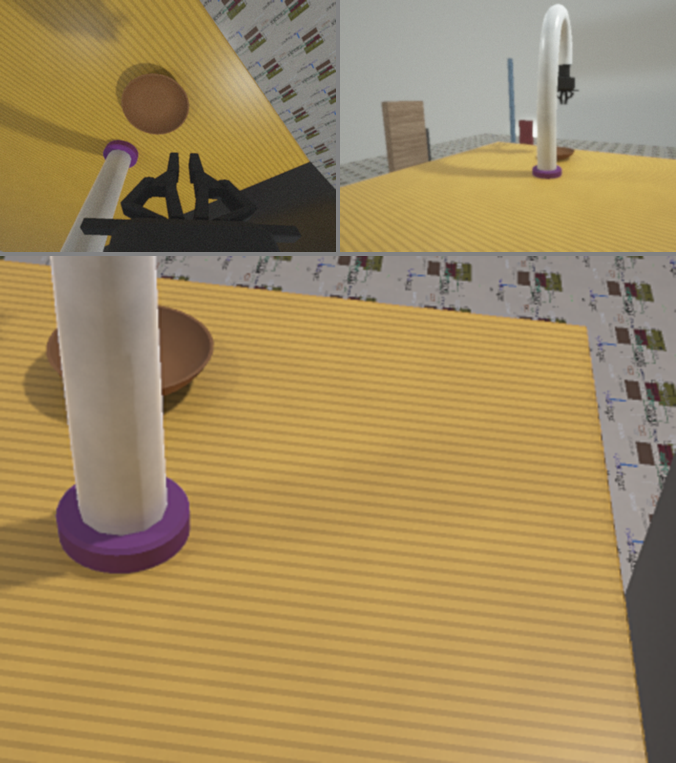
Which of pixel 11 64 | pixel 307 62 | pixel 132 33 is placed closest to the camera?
pixel 132 33

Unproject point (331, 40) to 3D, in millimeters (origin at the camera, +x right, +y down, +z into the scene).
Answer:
(971, -508, 943)

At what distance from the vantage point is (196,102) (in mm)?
334

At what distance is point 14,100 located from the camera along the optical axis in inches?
14.06

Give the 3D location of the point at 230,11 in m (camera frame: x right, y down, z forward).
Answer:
(0.352, -0.644, 0.894)

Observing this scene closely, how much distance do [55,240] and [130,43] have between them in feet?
3.454

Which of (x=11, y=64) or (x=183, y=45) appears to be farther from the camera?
(x=11, y=64)

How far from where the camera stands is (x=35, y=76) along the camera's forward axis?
1.058 ft

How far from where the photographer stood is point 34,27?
27.2 cm

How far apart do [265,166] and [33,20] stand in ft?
1.939

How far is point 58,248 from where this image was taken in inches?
34.95

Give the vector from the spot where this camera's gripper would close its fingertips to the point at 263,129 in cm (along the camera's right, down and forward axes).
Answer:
(20.3, -2.3, 22.0)

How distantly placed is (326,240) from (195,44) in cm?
55.4

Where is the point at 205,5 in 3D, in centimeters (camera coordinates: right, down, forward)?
(20.7, -67.1, 88.6)

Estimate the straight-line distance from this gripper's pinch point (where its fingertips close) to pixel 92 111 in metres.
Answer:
0.294

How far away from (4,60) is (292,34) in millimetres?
1293

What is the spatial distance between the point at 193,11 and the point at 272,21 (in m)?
0.961

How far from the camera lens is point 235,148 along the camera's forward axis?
0.398 m

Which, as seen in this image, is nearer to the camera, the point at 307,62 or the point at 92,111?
the point at 92,111

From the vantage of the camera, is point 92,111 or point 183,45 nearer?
point 183,45

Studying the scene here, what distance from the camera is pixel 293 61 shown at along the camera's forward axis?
1.020m

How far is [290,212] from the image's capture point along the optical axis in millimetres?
473

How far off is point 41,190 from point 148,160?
430mm

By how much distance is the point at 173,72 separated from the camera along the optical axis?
0.302 m

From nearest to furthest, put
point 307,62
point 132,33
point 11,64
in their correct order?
point 132,33, point 11,64, point 307,62

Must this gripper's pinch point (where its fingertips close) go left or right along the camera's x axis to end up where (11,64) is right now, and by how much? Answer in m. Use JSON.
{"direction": "left", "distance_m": 0.320}
